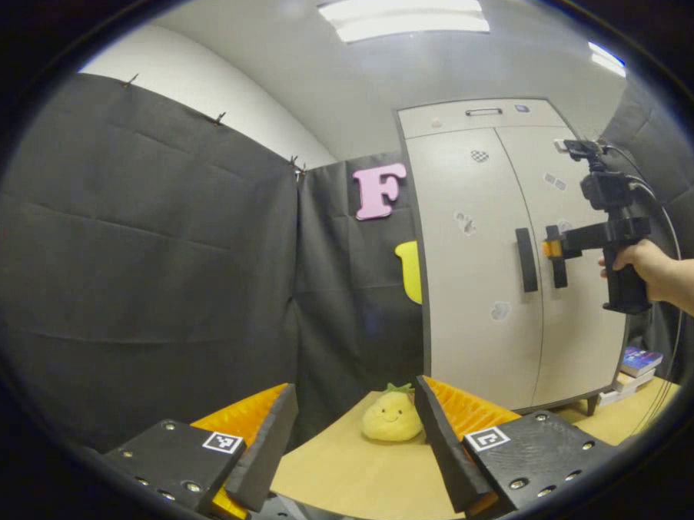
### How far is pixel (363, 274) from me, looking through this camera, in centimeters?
116.8 cm

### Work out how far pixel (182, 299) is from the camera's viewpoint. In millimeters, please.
674 mm

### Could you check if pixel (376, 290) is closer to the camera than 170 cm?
yes

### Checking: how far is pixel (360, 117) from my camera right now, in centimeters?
224.2 cm

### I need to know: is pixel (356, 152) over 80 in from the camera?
yes

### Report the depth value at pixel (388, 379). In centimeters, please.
107.1 cm

